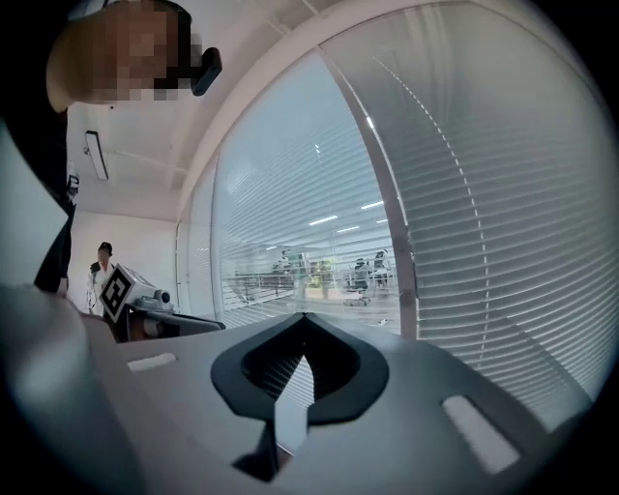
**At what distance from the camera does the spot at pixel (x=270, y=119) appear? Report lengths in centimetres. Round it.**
~64 centimeters

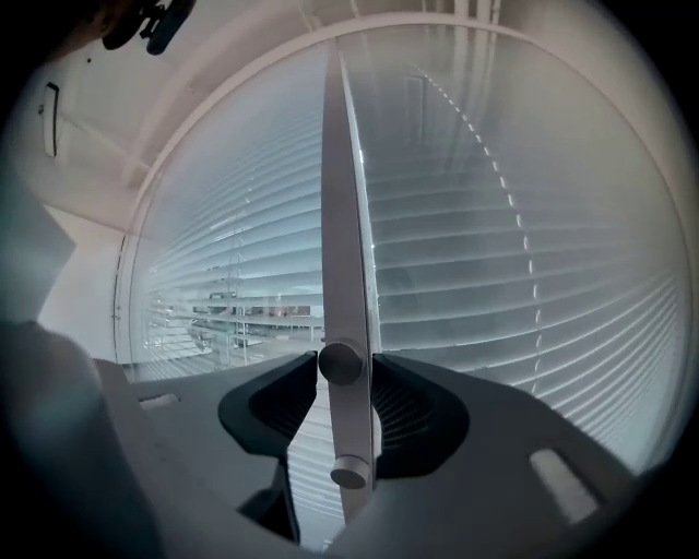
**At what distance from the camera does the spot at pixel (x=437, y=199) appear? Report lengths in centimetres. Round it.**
~15 centimeters

